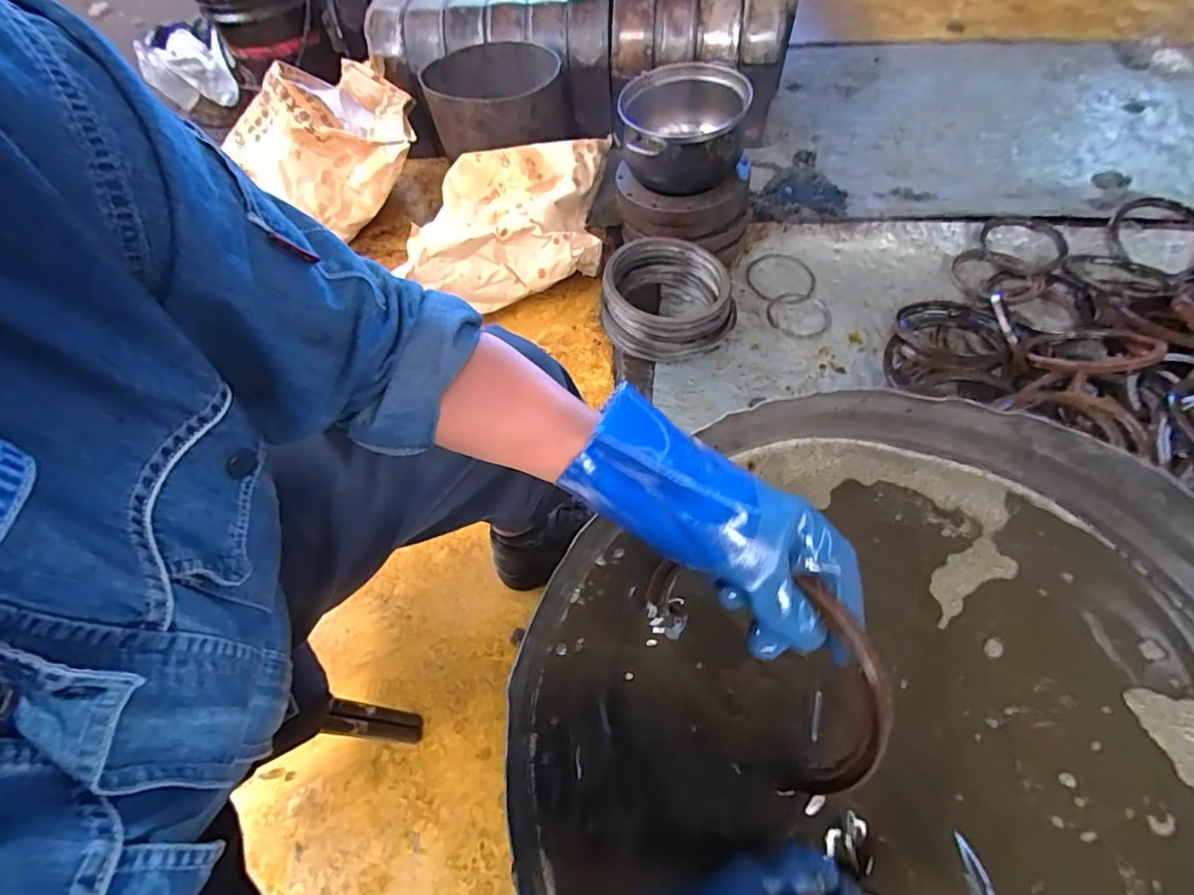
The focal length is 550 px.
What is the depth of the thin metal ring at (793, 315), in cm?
102.8
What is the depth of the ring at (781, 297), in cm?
107.8
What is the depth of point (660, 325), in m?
0.933
